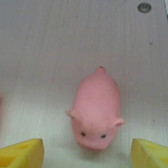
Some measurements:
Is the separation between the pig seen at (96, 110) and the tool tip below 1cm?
no
